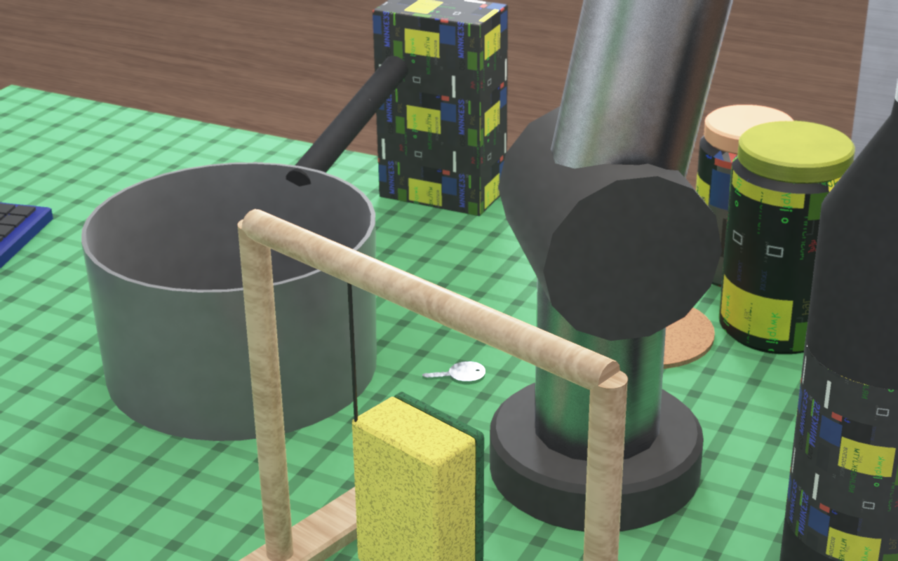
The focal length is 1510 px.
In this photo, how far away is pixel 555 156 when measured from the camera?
0.86 meters

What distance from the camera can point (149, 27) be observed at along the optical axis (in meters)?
3.81

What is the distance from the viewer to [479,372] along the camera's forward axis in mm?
1071

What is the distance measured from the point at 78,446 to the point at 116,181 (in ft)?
1.39

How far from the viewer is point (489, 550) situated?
902 millimetres

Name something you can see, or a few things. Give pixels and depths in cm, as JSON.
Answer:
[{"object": "pot", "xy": [202, 334], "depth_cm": 96.4}, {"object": "jar", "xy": [776, 230], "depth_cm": 104.3}]

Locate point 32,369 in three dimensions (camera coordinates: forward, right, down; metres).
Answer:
(1.088, -0.300, 0.064)

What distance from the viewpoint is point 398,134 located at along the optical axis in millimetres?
1297

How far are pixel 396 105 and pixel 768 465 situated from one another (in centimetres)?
48.1

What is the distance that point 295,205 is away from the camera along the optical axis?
1.13m

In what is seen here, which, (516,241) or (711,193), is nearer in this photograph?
(711,193)

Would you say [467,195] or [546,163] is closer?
[546,163]

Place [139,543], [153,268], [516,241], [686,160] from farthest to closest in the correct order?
[516,241] → [153,268] → [139,543] → [686,160]

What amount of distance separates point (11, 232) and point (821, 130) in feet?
2.15

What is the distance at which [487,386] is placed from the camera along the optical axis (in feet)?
3.48

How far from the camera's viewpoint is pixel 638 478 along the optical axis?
2.969ft

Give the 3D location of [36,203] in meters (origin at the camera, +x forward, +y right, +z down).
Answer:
(1.333, -0.364, -0.068)

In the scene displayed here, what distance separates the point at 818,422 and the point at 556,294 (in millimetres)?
156
